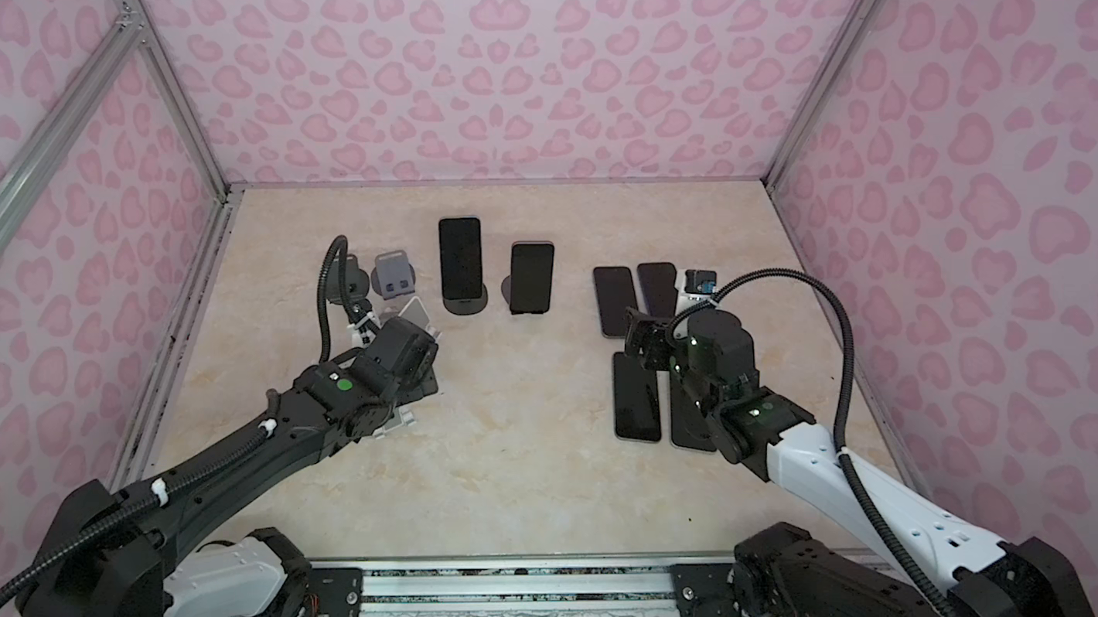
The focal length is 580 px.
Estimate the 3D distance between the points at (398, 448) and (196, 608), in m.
0.385
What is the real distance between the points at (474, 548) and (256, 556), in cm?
30.6
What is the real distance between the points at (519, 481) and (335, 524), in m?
0.267
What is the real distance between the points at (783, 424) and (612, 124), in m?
0.701
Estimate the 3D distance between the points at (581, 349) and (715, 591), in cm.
38.0
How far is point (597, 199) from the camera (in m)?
1.207
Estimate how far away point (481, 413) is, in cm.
91.5
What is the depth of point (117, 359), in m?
0.936
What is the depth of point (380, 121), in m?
1.138
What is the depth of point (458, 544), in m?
0.801
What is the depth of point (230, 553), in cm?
59.0
